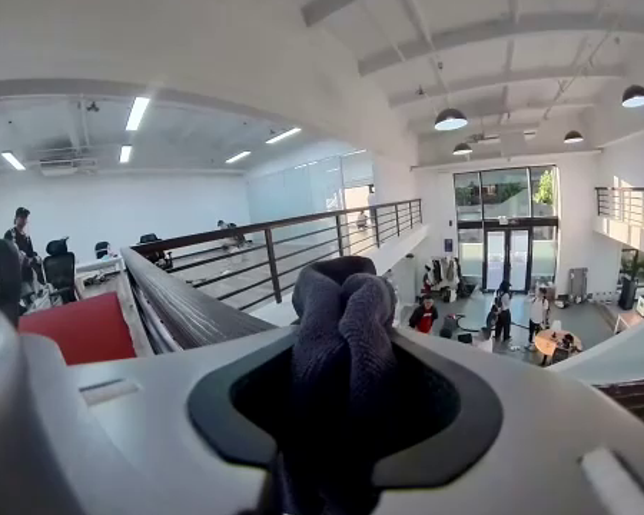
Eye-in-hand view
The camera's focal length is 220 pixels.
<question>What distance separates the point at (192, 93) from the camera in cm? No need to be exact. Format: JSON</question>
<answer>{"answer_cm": 130}</answer>
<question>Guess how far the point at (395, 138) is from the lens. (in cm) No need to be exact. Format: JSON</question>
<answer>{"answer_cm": 457}</answer>
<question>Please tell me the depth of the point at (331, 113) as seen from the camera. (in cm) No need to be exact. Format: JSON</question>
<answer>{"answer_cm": 264}</answer>
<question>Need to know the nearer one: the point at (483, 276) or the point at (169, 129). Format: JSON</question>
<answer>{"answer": "point at (169, 129)"}</answer>
